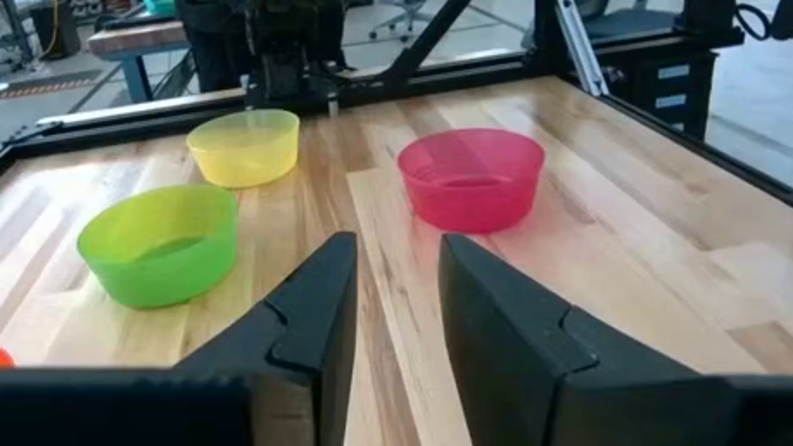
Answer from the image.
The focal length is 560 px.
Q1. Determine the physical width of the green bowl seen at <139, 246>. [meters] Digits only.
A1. 0.101

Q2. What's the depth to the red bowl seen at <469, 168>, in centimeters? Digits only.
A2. 51.8

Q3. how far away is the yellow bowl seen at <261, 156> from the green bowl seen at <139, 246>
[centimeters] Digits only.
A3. 14.9

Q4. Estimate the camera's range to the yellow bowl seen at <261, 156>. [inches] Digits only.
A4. 21.9

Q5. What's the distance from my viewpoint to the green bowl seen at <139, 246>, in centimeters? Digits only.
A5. 46.0

